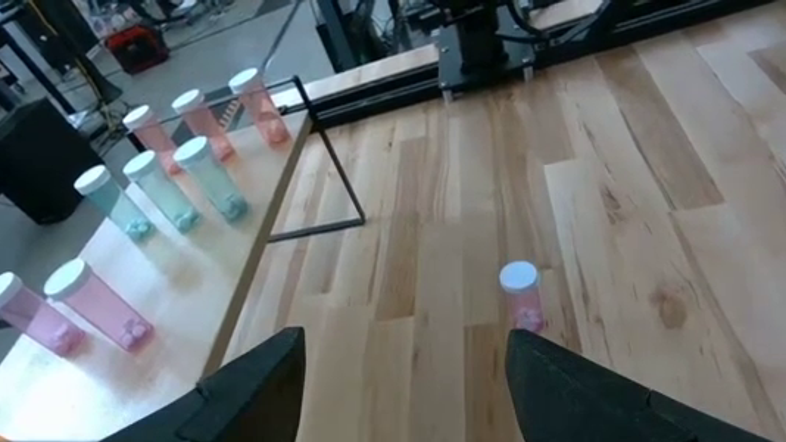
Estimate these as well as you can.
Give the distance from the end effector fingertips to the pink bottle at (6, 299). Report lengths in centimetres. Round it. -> 30
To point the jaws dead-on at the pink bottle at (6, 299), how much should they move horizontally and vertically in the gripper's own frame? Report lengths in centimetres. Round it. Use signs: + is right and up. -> (-24, -6)
